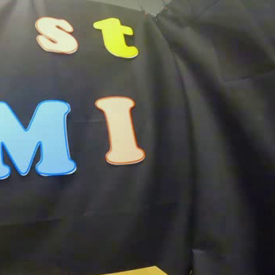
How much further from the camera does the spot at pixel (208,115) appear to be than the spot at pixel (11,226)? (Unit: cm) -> around 43.6 centimeters
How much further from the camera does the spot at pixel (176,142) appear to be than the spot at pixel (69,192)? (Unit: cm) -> around 30.0 centimeters
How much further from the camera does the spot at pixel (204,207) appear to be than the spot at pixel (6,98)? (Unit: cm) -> around 21.9 centimeters
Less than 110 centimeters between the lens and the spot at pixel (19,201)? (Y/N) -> Y
